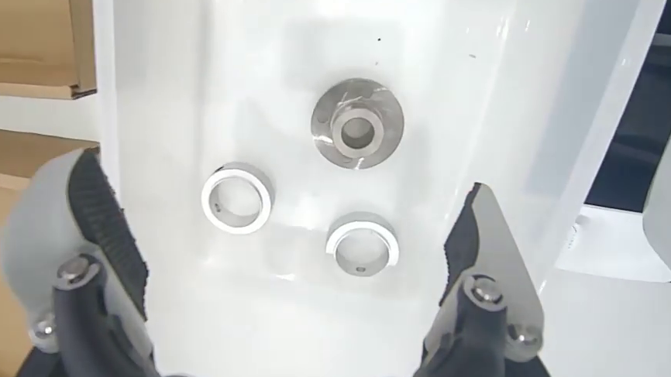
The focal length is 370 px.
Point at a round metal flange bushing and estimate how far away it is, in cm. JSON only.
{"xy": [359, 122], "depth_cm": 21.6}
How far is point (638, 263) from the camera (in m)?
0.588
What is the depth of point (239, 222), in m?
0.262
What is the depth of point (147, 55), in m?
0.240
